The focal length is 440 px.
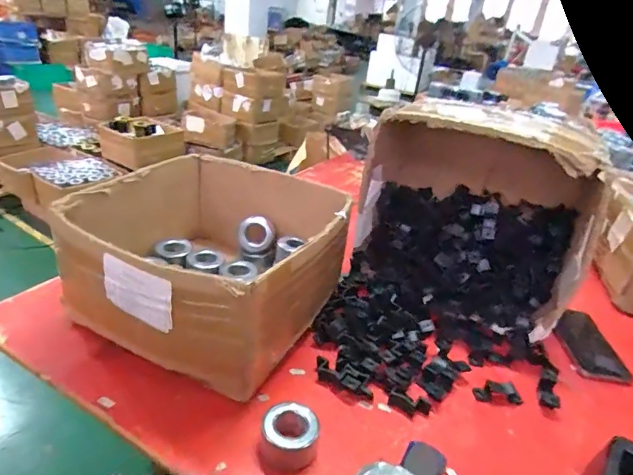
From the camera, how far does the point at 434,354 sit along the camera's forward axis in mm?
640

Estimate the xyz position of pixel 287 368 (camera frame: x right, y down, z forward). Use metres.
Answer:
(-0.040, 0.179, 0.598)

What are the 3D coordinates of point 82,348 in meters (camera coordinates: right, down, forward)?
(-0.314, 0.149, 0.589)

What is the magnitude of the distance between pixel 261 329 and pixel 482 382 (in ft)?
1.090

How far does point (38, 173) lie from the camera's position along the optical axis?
88.87 inches

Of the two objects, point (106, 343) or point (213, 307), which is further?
point (106, 343)

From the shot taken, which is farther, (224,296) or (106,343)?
(106,343)

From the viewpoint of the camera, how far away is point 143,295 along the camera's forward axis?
480mm

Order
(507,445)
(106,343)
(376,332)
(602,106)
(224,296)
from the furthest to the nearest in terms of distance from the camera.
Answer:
(602,106)
(376,332)
(106,343)
(507,445)
(224,296)

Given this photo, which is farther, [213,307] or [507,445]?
[507,445]

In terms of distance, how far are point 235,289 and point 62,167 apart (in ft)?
7.506

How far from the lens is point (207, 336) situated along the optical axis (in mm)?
501

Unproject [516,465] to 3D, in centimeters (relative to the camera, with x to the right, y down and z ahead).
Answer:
(23.3, 26.6, 51.2)

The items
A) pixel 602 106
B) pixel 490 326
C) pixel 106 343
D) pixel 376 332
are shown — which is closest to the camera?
pixel 106 343

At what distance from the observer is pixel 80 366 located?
566 mm

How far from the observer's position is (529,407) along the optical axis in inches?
22.85

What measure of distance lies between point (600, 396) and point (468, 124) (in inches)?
16.60

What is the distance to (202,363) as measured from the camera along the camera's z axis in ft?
1.743

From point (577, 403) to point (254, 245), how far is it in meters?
0.532

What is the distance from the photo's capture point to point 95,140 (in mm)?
2603

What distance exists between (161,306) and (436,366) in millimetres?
380

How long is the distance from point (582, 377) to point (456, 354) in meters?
0.185

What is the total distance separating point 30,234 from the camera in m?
2.225
